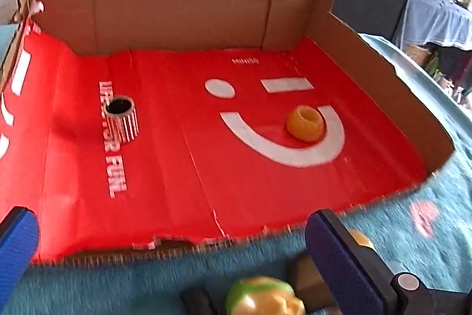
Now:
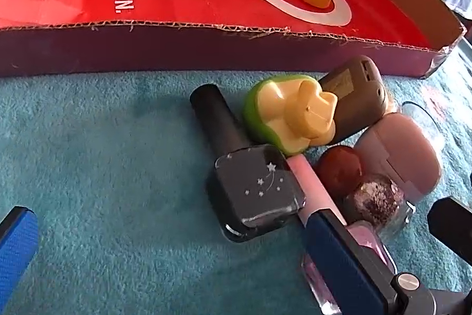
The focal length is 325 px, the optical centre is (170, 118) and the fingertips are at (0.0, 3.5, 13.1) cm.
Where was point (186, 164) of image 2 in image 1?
out of view
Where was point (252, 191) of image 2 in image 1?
out of view
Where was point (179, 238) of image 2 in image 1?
out of view
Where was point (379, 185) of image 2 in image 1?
out of view
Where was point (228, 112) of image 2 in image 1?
[212, 309]
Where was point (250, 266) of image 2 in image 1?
out of view
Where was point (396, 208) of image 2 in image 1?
out of view
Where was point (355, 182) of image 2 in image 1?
out of view
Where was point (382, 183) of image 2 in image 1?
out of view
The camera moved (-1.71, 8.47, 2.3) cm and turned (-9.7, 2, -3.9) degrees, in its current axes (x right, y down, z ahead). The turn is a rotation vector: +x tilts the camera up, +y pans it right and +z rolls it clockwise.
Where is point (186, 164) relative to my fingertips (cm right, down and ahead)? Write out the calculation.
Match in image 1: out of view, so can't triangulate
Depth by eye ~ 14.8 cm
Right of the camera = (x - centre x) * depth / focal length = (186 - 170) * 14.8 / 325 = 0.7 cm
Down from the camera = (y - centre y) * depth / focal length = (164 - 118) * 14.8 / 325 = 2.1 cm
Offset = (right, down, depth) - fingertips = (0.7, 2.1, 14.8) - (0.0, 3.5, 13.1) = (0.7, -1.4, 1.7) cm
Would closing now pinch that exact spot? no
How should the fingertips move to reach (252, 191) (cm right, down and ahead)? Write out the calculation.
Match in image 1: out of view, so can't triangulate
Depth by eye ~ 12.4 cm
Right of the camera = (x - centre x) * depth / focal length = (252 - 170) * 12.4 / 325 = 3.1 cm
Down from the camera = (y - centre y) * depth / focal length = (191 - 118) * 12.4 / 325 = 2.8 cm
Offset = (right, down, depth) - fingertips = (3.1, 2.8, 12.4) - (0.0, 3.5, 13.1) = (3.1, -0.7, -0.7) cm
Would closing now pinch that exact spot? maybe
